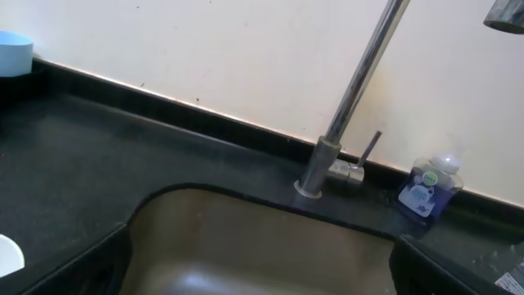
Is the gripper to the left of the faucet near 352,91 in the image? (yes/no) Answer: Yes.
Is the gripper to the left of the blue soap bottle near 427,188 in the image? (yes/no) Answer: Yes.
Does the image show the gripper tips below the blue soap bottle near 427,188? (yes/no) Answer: Yes.
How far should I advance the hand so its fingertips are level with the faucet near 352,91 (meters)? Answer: 0.278 meters.
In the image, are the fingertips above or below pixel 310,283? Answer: Above.
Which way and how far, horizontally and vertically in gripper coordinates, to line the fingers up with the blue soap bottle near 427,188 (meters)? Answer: 0.261 meters to the right; 0.179 meters down.
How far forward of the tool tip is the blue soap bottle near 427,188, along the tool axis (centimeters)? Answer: 28.1 centimeters.
